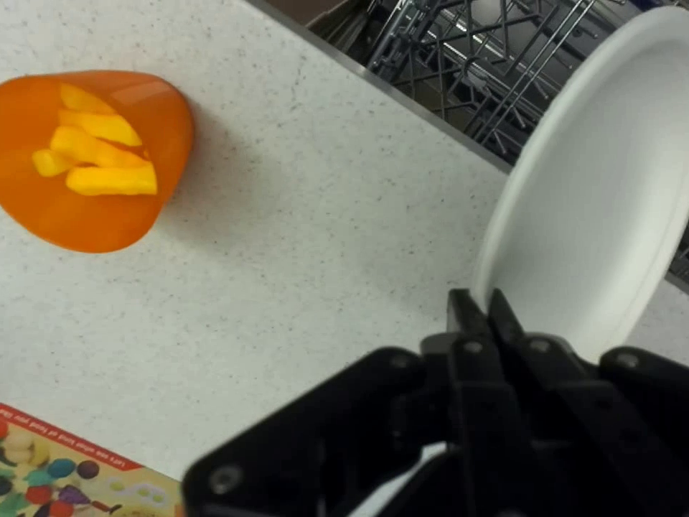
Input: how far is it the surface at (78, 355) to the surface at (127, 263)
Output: Approximately 9.7 centimetres.
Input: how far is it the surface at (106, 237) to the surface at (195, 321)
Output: Approximately 12.3 centimetres.
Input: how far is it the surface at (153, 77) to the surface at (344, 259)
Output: Approximately 14.4 centimetres.
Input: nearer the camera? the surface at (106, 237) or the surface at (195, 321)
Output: The surface at (106, 237).
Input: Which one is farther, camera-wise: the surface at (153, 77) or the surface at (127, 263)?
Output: The surface at (127, 263).
